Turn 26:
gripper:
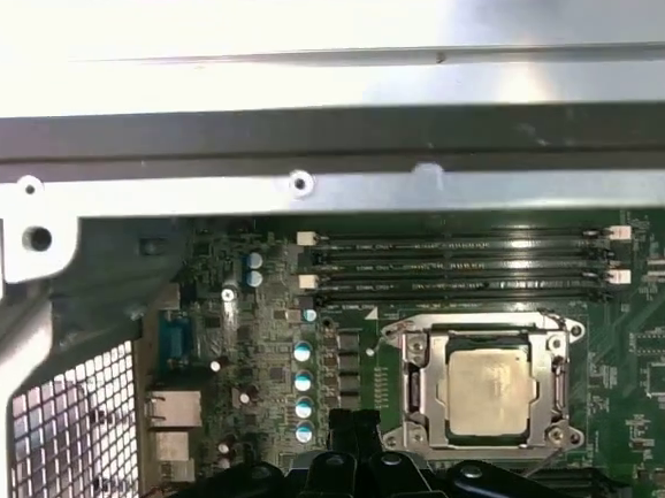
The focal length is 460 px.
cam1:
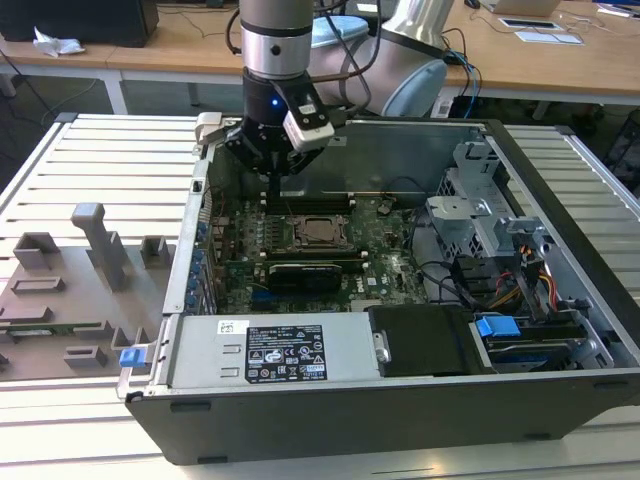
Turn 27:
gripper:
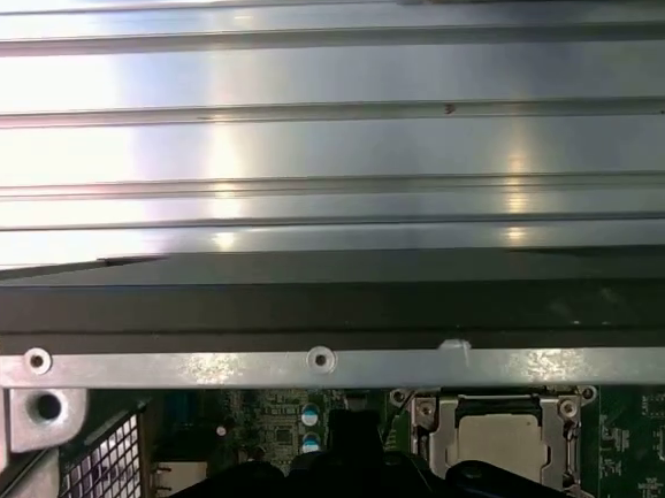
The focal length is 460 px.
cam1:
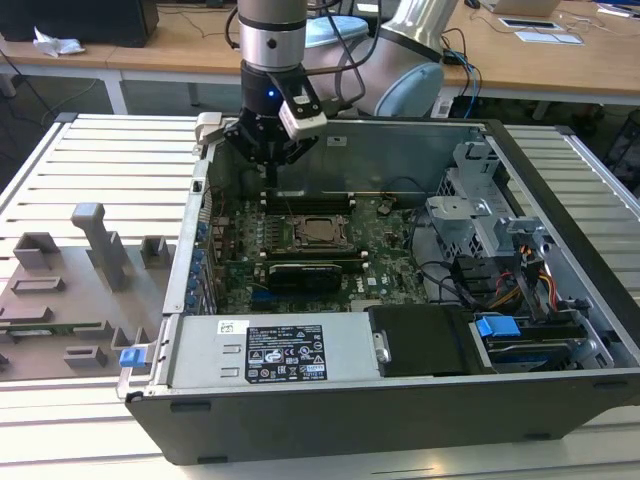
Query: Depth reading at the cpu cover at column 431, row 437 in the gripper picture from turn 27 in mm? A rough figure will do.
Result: ~223mm
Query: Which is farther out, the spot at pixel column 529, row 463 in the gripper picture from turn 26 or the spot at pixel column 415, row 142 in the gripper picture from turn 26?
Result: the spot at pixel column 529, row 463 in the gripper picture from turn 26
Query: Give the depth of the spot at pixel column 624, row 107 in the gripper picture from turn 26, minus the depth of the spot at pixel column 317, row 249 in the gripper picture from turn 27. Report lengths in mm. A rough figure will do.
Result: -167mm
